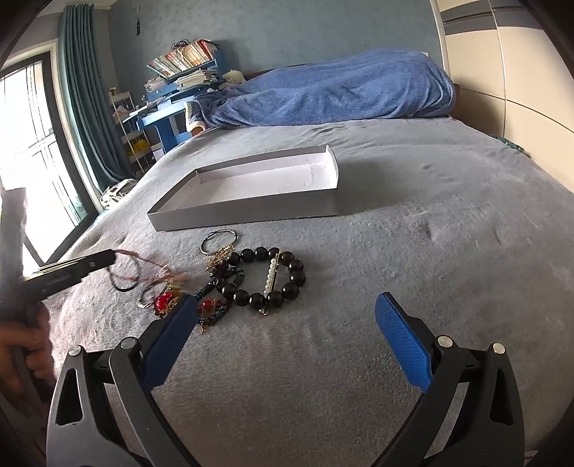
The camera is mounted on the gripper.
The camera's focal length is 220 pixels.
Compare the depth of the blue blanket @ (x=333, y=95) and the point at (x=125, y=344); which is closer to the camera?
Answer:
the point at (x=125, y=344)
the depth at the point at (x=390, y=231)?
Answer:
roughly 8.9 in
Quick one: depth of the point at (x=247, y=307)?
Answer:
roughly 7.3 in
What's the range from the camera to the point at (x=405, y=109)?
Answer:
roughly 29.2 in
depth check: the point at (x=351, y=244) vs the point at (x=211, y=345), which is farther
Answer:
the point at (x=351, y=244)
